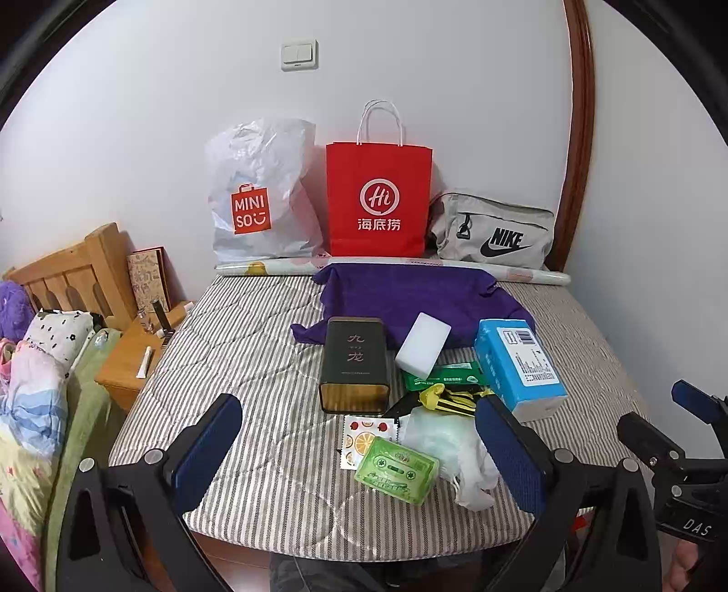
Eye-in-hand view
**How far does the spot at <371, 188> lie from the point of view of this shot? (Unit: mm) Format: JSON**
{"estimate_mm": 557}

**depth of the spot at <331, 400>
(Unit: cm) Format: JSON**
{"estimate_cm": 31.8}

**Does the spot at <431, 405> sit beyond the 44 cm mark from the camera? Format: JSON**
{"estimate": false}

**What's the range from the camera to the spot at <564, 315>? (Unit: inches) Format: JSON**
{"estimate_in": 20.3}

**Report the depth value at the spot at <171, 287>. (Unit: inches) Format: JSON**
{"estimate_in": 31.6}

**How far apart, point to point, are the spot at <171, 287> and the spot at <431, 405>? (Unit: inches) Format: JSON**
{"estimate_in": 35.8}

